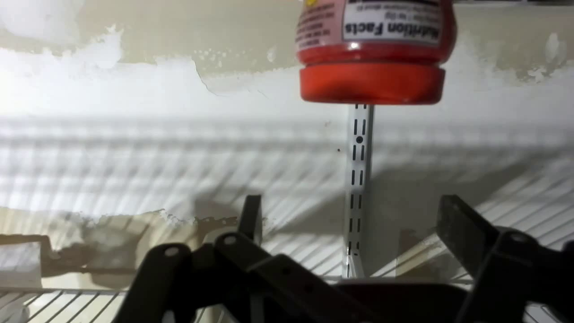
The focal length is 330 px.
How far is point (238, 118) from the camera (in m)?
0.42
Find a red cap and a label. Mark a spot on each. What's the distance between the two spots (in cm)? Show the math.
Red cap: pixel (371, 83), depth ~ 12.5 cm
Label: pixel (390, 20), depth ~ 11.7 cm
Offset across the image ~ 2.1 cm
Depth offset = 12.5 - 11.7 = 0.8 cm
Total distance = sqrt(offset across the image**2 + depth offset**2) = sqrt(2.1**2 + 0.8**2) = 2.2 cm
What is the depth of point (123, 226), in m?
0.45
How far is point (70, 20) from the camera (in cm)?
40.6
